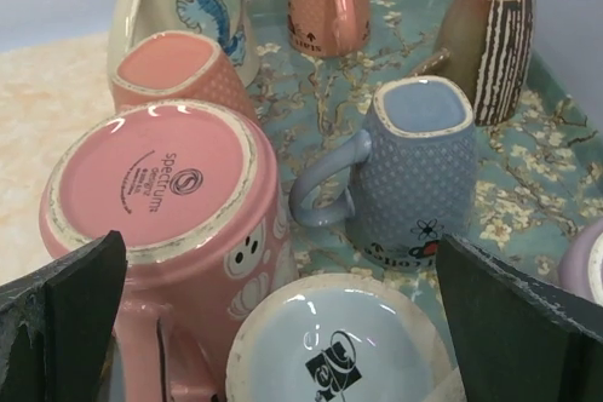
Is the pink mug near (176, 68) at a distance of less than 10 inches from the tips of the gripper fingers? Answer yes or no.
yes
